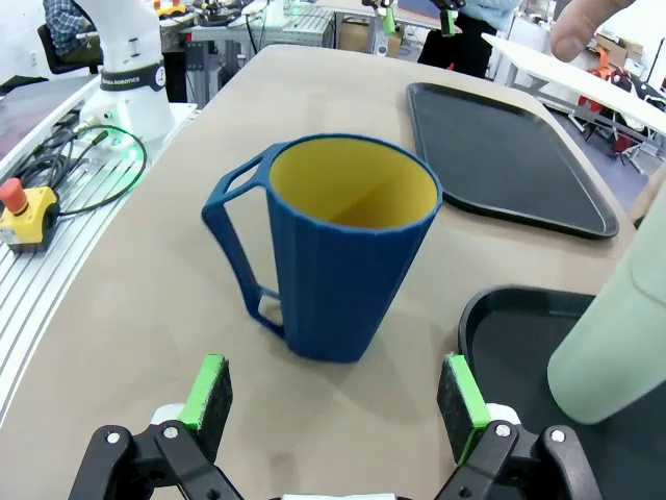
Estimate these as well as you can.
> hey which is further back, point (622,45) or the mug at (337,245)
Point (622,45).
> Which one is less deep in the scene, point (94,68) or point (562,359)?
Point (562,359).
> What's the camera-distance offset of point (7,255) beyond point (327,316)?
About 234 millimetres.
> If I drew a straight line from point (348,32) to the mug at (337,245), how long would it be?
About 3300 millimetres.
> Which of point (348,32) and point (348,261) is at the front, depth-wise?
Point (348,261).
